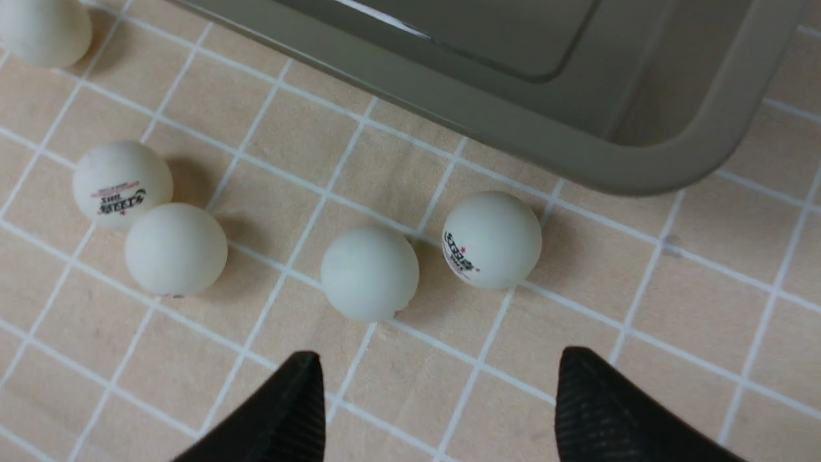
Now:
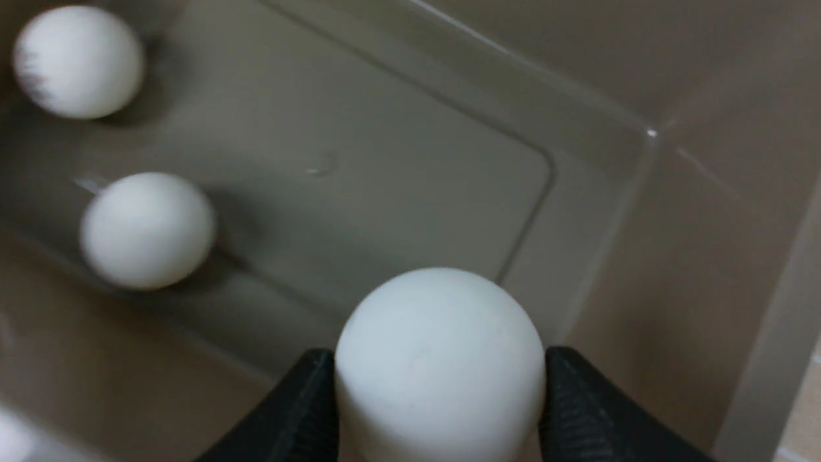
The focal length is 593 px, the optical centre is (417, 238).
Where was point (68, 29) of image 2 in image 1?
out of view
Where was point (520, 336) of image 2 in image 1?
moved
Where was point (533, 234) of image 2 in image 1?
out of view
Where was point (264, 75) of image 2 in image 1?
out of view
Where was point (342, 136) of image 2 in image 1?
out of view
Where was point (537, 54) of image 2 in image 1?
out of view
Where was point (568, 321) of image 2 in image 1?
[646, 38]
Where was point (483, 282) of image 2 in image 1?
moved
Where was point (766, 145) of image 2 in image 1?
out of view
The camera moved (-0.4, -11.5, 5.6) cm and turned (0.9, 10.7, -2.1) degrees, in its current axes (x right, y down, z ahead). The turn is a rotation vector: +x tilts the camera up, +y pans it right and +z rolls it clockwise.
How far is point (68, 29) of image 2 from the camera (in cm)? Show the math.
Same point in image 1: out of view, so can't triangulate
Depth: about 20.5 cm
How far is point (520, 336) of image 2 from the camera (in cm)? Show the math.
Same point in image 1: it moved, so can't triangulate
Depth: about 10.8 cm
